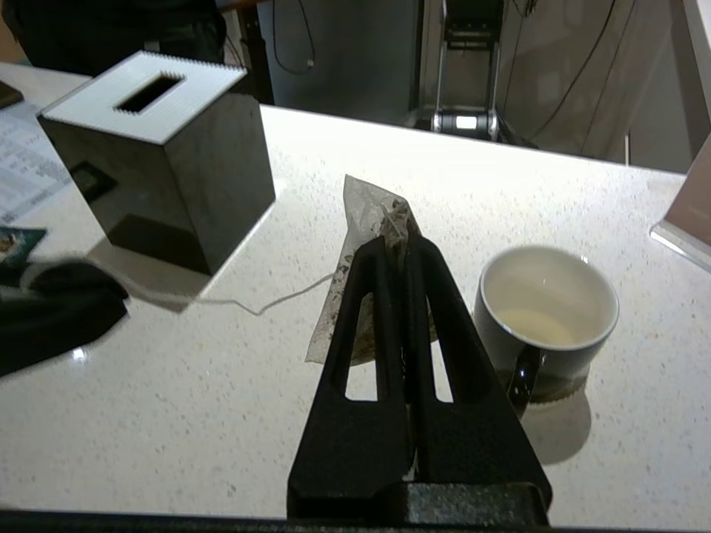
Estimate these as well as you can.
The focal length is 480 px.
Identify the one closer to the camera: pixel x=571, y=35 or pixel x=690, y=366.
pixel x=690, y=366
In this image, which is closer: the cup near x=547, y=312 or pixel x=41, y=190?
the cup near x=547, y=312
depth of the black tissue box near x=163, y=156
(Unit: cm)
about 36.4 cm
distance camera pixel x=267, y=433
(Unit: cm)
about 36.1 cm
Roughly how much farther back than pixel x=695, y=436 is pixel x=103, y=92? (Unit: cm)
about 7.9 cm
